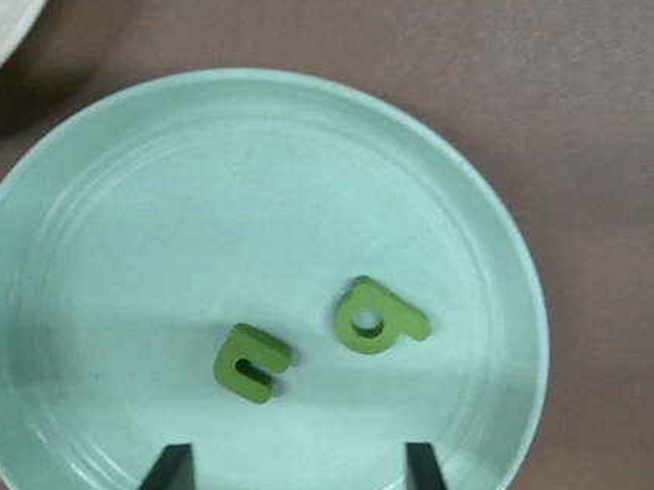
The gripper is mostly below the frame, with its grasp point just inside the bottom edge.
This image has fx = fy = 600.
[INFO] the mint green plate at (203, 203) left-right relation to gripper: Left
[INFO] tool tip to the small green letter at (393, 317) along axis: 49 mm
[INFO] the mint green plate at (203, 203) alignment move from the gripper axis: 35 mm left, 71 mm up
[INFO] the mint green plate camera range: 205 mm
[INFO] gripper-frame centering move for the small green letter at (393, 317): 31 mm right, 31 mm up
